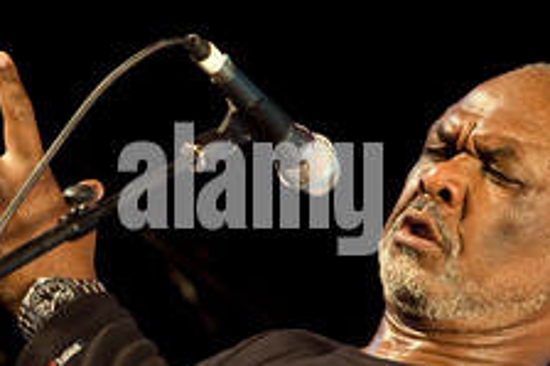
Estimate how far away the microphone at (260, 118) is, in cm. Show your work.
Opposite edges: (185, 46), (338, 175)
Real size parallel to the image plane ≈ 17.1 cm
Size in pixels = sqrt((338 - 185)^2 + (175 - 46)^2) = 200 px
Focal length ≈ 5220 px
Distance from the camera = focal length * real size / size in pixels = 5220 * 17.1 / 200 = 446.3 cm
